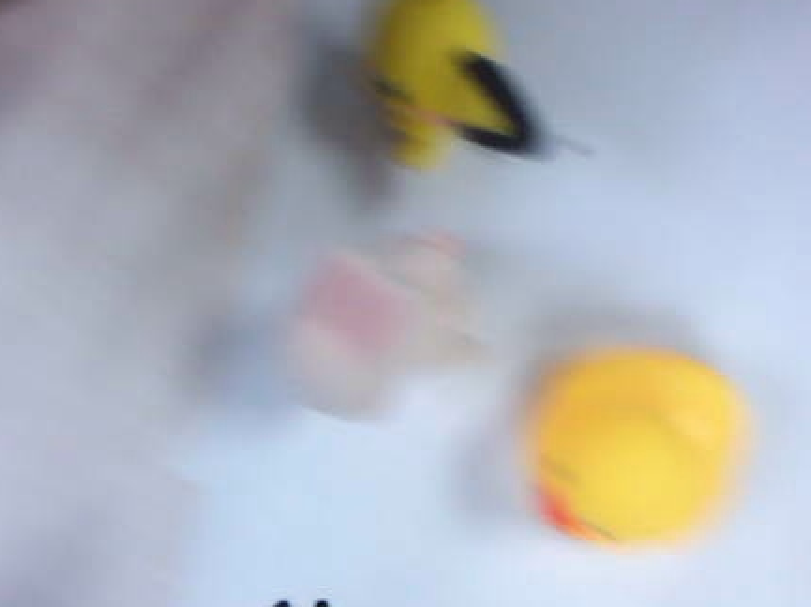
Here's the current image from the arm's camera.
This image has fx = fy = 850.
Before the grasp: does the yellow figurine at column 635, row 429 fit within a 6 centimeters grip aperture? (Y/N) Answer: Y
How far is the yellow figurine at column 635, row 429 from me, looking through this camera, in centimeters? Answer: 17.5 centimeters, roughly.
